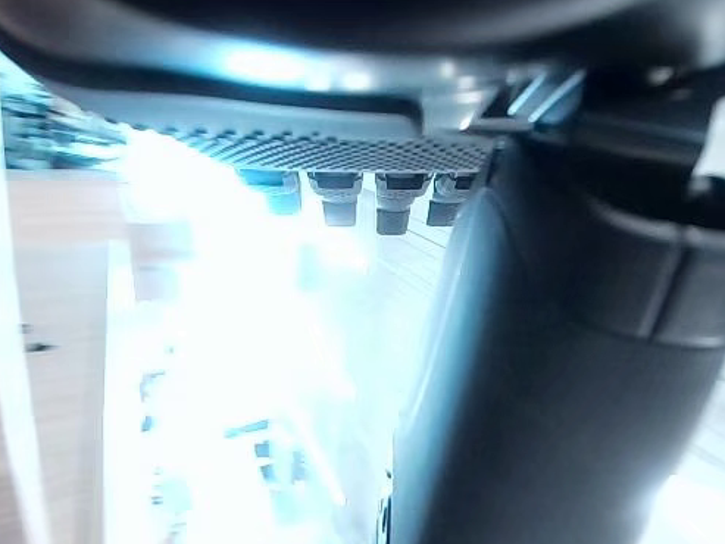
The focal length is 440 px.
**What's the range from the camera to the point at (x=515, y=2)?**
About 4.1 cm

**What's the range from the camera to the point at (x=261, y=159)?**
About 8.1 cm

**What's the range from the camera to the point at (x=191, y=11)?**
About 4.3 cm

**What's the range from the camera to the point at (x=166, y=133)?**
About 6.7 cm

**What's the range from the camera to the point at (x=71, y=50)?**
About 4.8 cm

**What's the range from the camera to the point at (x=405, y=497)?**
About 6.8 cm

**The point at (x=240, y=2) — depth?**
About 4.2 cm

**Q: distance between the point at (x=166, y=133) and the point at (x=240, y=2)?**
About 3.1 cm

